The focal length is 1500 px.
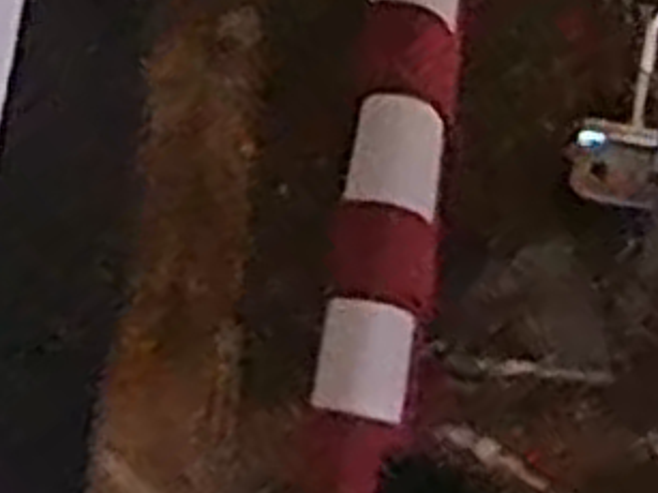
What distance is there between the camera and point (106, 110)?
0.88 meters

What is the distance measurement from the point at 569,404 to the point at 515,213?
111 mm

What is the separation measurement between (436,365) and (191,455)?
149mm

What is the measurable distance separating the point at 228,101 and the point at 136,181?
0.235ft

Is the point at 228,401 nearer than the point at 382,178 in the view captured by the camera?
No

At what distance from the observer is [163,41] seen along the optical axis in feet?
2.89

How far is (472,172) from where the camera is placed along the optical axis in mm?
845

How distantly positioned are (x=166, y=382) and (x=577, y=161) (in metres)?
0.27

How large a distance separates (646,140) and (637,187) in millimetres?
27

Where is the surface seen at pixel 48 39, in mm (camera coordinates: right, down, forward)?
(-160, -118, 862)

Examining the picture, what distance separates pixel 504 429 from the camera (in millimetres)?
835

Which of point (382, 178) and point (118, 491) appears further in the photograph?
point (118, 491)

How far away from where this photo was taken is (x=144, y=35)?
2.874 ft

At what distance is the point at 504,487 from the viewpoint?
0.83 m

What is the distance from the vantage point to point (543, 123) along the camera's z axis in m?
0.84

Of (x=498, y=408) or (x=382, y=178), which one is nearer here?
(x=382, y=178)

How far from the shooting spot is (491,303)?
843mm

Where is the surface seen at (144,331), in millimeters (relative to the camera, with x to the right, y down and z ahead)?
(-105, 48, 870)

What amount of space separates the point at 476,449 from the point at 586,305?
0.332 feet

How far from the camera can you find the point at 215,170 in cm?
88.5

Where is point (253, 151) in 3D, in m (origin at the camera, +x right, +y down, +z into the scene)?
(-0.044, -0.057, 0.891)
